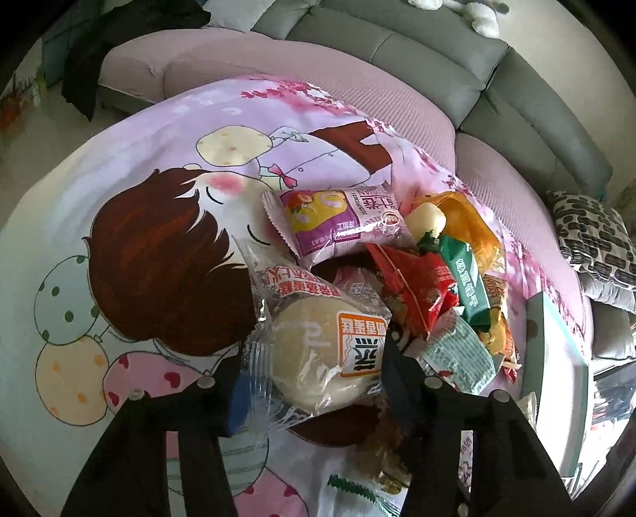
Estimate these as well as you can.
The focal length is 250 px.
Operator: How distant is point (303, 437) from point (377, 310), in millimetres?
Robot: They're about 81 millimeters apart.
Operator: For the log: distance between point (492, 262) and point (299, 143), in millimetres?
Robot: Roughly 212 millimeters.
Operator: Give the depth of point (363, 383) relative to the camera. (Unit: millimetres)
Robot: It's about 95 millimeters away.
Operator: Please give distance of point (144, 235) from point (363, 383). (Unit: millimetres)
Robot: That's roughly 151 millimeters.
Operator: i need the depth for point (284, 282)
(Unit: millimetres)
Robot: Somewhere near 101 millimeters.
